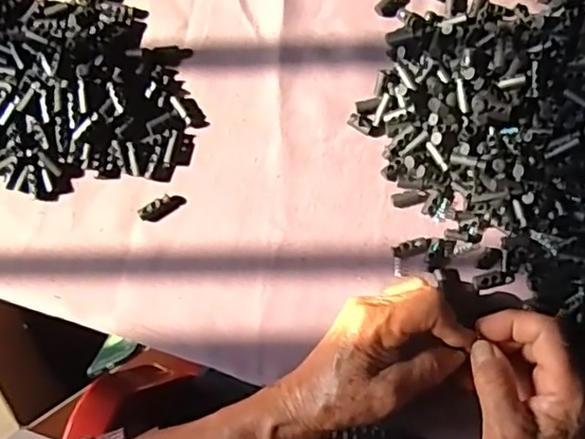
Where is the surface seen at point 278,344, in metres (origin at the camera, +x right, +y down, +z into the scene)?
(-0.009, 0.086, 0.423)

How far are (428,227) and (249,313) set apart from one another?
0.138 m

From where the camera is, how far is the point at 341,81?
17.82 inches

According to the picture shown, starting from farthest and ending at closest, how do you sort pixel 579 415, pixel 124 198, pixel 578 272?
pixel 124 198, pixel 578 272, pixel 579 415

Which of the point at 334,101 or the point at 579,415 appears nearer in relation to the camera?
the point at 579,415

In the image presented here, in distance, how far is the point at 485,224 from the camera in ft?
1.379

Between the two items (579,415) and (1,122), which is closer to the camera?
(579,415)

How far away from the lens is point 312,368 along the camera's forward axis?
368 mm

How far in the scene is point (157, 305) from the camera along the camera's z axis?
430mm

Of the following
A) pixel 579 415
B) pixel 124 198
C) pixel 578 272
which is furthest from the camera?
pixel 124 198

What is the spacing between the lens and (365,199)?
1.422 ft

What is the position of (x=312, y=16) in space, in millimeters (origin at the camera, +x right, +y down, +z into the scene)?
(15, -154, 464)

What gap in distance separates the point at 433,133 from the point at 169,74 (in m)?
0.198

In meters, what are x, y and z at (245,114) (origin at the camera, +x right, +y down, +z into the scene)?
(-0.034, -0.077, 0.453)

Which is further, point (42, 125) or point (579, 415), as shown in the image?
point (42, 125)

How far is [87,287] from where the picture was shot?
1.435 feet

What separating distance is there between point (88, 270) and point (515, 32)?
0.346 m

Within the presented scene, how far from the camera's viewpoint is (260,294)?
0.427 m

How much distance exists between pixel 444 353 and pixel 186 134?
0.236 m

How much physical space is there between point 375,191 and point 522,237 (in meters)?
0.105

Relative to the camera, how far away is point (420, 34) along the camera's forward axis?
0.434 metres

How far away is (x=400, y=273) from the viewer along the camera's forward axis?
1.364 ft

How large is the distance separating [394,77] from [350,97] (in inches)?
1.36
